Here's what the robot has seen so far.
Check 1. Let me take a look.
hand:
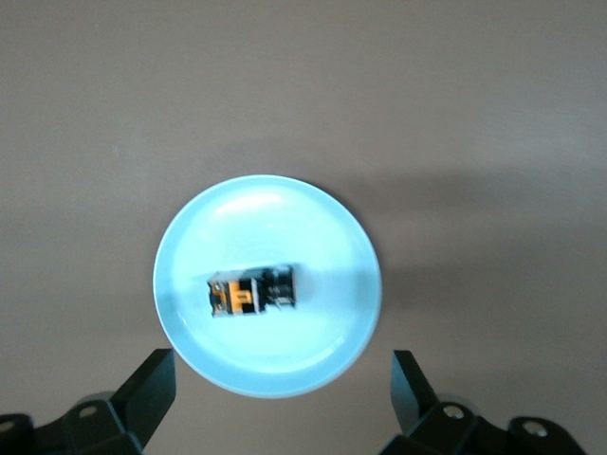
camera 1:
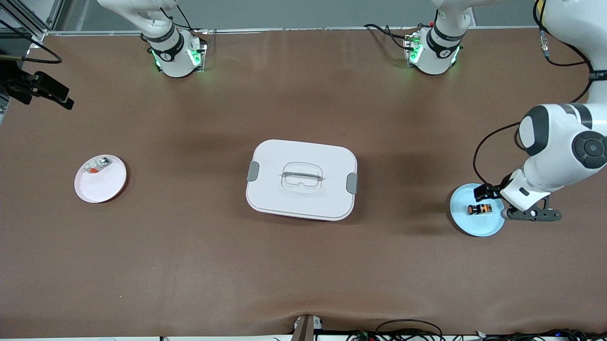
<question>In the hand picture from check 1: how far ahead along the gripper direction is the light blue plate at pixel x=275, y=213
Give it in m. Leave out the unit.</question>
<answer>0.14</answer>
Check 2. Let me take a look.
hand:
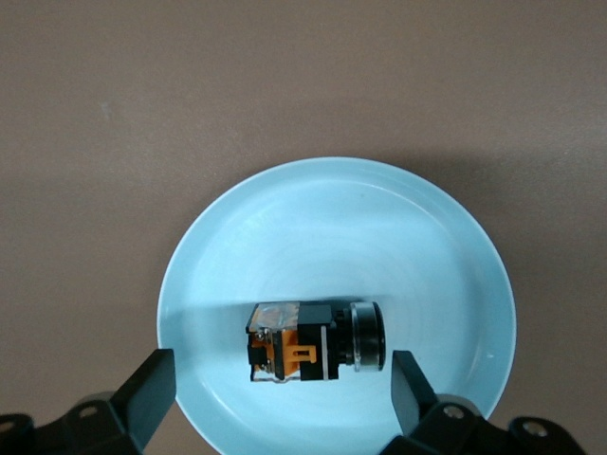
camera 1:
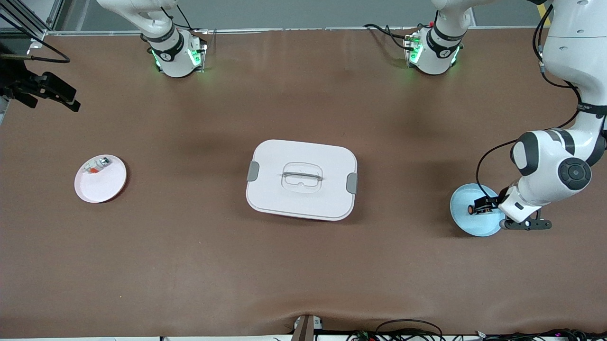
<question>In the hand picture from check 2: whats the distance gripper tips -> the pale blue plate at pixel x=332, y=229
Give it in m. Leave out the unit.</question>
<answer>0.07</answer>
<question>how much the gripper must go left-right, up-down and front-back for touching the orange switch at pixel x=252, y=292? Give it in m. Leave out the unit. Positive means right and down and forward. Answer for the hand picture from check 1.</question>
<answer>(-0.03, -0.01, +0.12)</answer>
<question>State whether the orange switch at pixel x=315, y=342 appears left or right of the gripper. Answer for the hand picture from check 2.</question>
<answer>right</answer>
